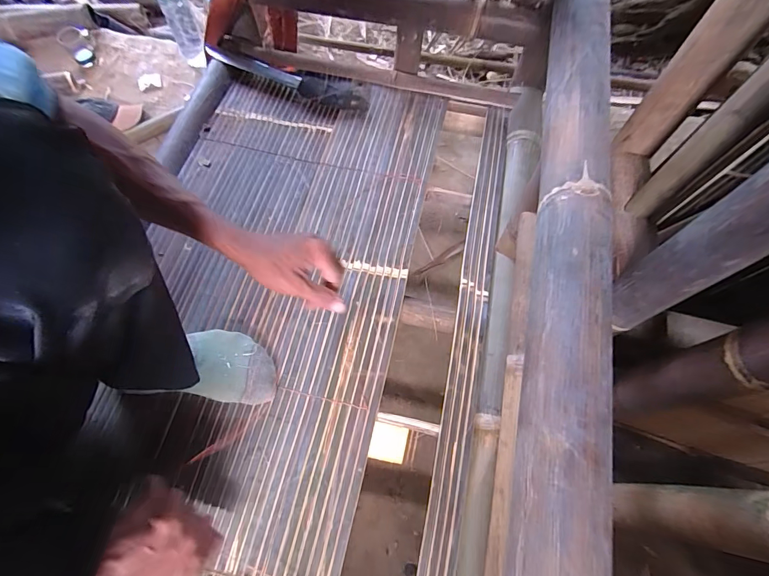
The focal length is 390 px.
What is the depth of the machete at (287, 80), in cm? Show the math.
Edge pixels: (210, 57), (367, 99)
True size ≈ 33.0 cm
Size in the image = √((367 - 210)² + (99 - 57)²) = 163 px
Depth = focal length × true size / size in the image = 390 × 33.0 / 163 = 79.0 cm
